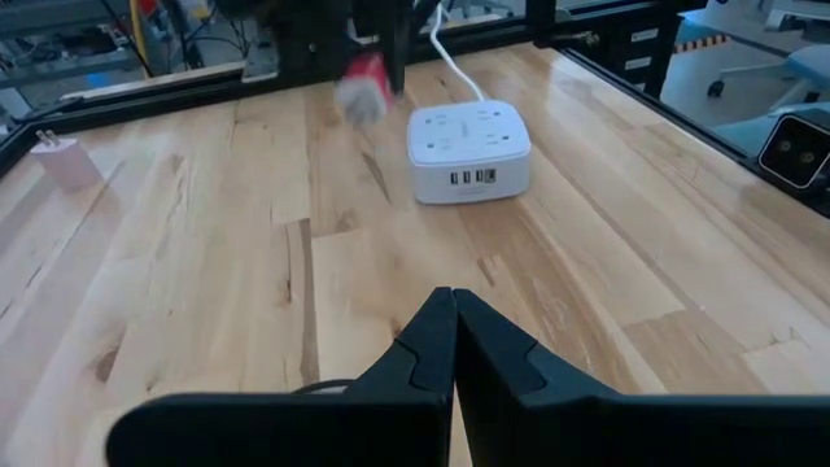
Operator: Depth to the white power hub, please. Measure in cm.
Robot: The depth is 35.5 cm.
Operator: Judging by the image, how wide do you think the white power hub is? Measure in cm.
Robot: About 9.8 cm, judging by the image.
